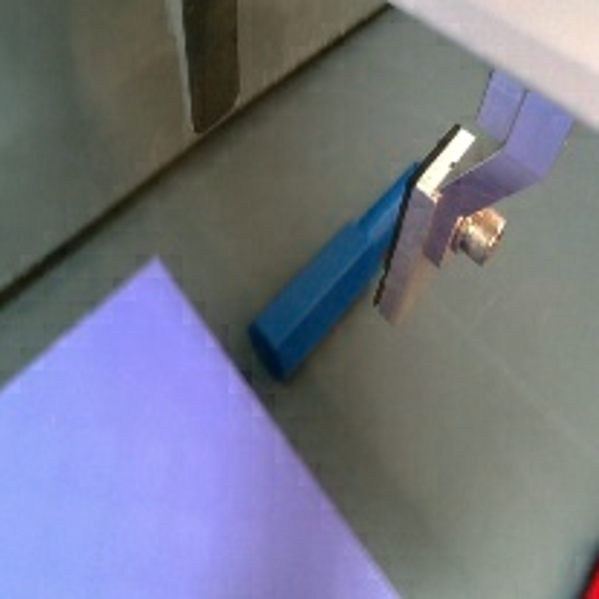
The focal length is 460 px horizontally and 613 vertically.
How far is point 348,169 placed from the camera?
231mm

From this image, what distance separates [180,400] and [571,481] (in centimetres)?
13.8

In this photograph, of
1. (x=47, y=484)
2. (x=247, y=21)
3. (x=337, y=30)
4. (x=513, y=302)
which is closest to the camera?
(x=47, y=484)

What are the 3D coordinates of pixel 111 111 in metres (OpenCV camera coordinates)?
(-0.088, -0.066, 0.204)

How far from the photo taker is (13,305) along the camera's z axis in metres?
0.193

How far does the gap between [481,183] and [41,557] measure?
0.117 meters

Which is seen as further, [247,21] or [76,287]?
[247,21]

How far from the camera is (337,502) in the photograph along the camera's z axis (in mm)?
161

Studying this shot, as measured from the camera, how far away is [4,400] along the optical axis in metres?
0.115

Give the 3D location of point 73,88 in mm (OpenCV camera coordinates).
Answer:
(-102, -72, 195)

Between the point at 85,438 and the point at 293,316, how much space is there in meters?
0.081

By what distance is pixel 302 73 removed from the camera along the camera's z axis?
0.869ft

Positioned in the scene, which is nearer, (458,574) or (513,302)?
(458,574)

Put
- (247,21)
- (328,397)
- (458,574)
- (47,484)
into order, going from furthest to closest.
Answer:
(247,21)
(328,397)
(458,574)
(47,484)

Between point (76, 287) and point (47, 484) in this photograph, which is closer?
point (47, 484)

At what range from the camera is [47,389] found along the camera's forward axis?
0.383 feet

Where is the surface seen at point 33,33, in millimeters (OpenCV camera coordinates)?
(-115, -87, 185)

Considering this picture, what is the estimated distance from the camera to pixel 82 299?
194 mm

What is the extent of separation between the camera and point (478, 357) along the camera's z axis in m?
0.186

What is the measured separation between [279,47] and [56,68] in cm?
11.6

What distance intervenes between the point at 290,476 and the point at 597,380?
5.46 inches

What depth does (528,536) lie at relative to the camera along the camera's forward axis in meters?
0.158

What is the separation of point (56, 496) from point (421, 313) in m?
0.145
